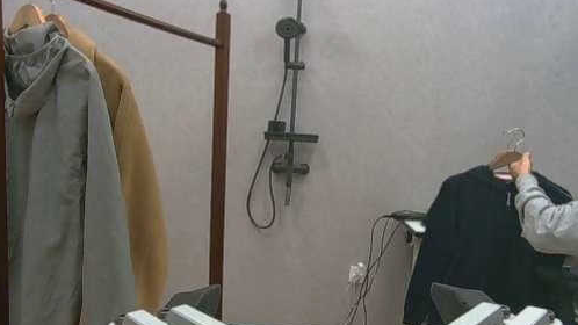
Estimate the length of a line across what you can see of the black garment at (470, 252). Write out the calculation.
True span: about 38.4 cm
Edges: (424, 240), (535, 269)
Span in pixels = sqrt((535 - 424)^2 + (269 - 240)^2) = 115 px
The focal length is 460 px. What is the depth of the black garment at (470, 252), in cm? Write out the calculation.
Depth = focal length * true span / span in pixels = 460 * 38.4 / 115 = 153.6 cm
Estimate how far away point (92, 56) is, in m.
0.946
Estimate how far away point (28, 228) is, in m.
0.905
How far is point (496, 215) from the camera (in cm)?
163.4
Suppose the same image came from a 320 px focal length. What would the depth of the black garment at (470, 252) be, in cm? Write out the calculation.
Depth = focal length * true span / span in pixels = 320 * 38.4 / 115 = 106.9 cm
